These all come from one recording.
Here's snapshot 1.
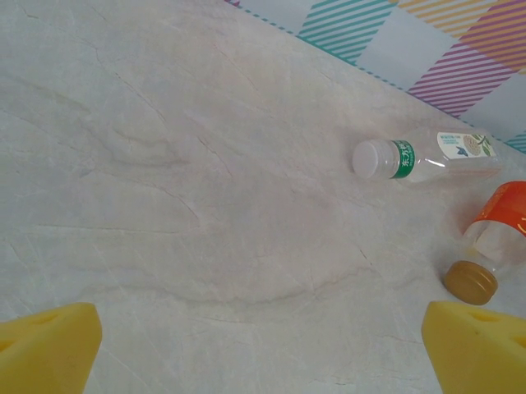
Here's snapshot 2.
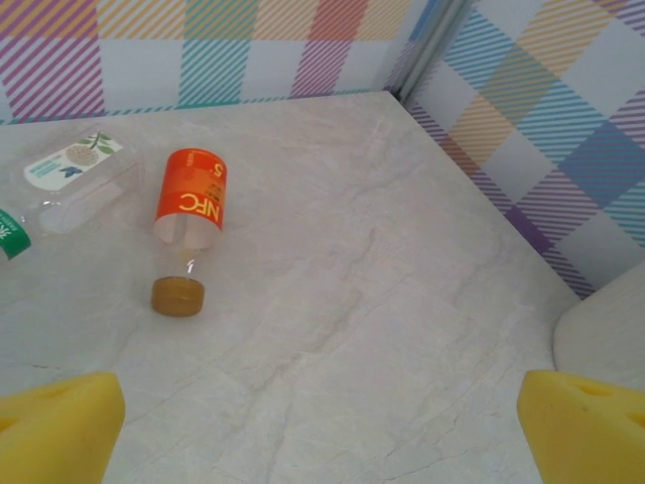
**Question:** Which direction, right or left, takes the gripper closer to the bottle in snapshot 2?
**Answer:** left

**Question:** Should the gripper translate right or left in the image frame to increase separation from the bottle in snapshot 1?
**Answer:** left

